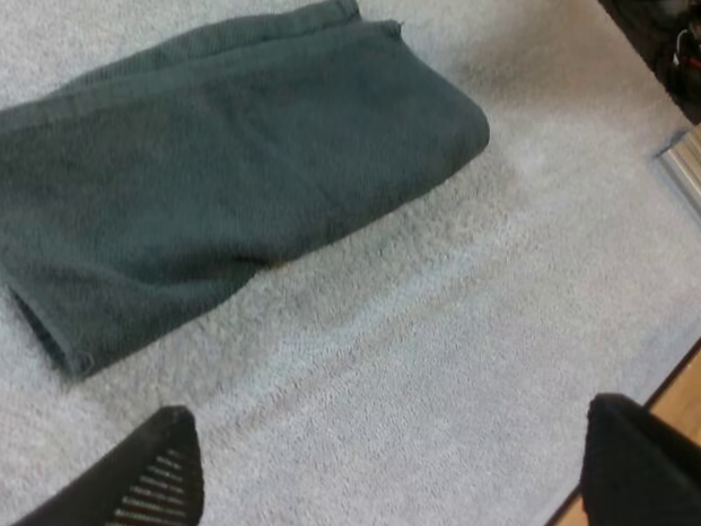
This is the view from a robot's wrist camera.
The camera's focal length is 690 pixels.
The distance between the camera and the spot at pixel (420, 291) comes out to 39.3cm.
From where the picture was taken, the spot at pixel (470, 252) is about 42.1cm away.
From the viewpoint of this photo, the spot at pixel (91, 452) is 28.8cm away.
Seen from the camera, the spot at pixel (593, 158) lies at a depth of 50.8cm.
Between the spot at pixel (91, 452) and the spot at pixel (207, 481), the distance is 5.0cm.
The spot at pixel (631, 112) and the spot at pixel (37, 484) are 49.2cm apart.
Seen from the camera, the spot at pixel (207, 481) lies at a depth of 30.3cm.
